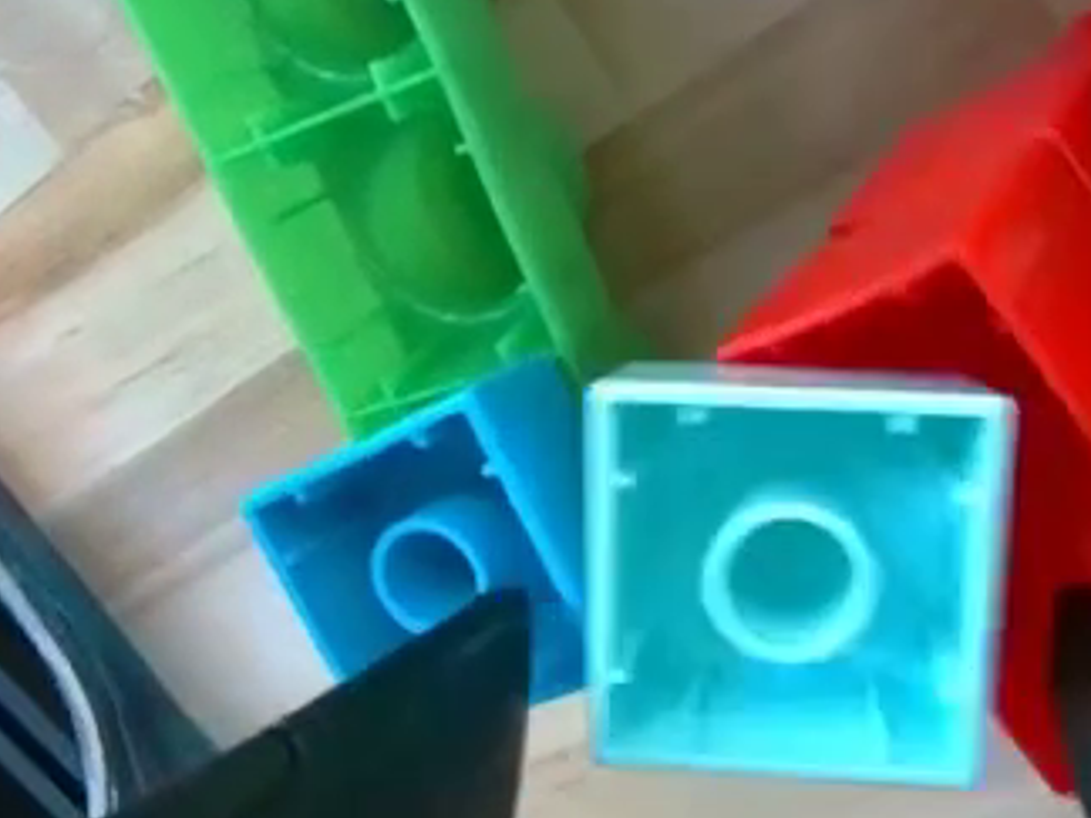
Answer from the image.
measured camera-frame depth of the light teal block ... 9 centimetres
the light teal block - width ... 3 centimetres
